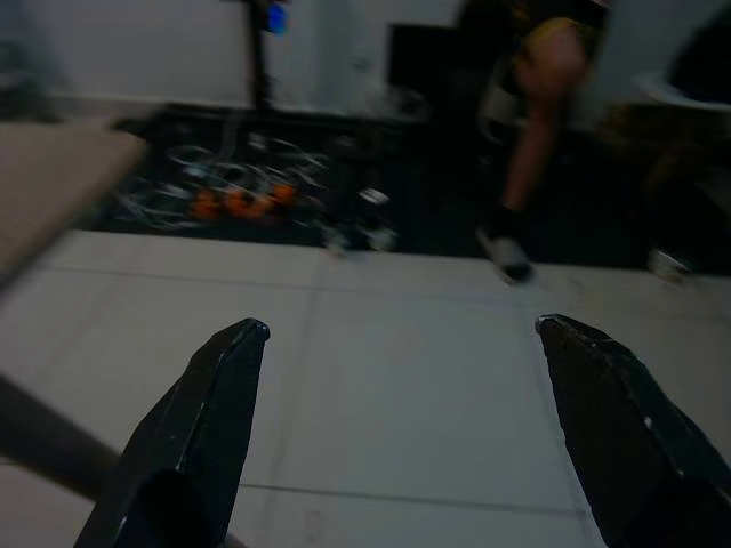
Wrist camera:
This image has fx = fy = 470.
1. How far off is pixel column 385, row 453 from whoever took this picture in millimeters? No need to be exact. Digits only.
912
2. Give the depth of pixel column 540, row 122 relative to the camera. Report lengths in millimeters. No need to be exact. Digits only.
1232
3. quick check: pixel column 287, row 459 or pixel column 248, row 329 closer to cam?
pixel column 248, row 329
4. From this vantage point, how far off is pixel column 202, row 446 in millimeters? No need to be exact. Digits only.
71
5. Is pixel column 593, row 391 in front of pixel column 321, row 280, as seen from the camera?
yes
6. Pixel column 540, row 122 from pixel column 321, row 280, distance in millimeters? No need to be exact. Digits only.
717
7. what's the real distance pixel column 593, row 391 to pixel column 248, row 329
Report lengths in millimeters. No need to be exact. Digits only.
70
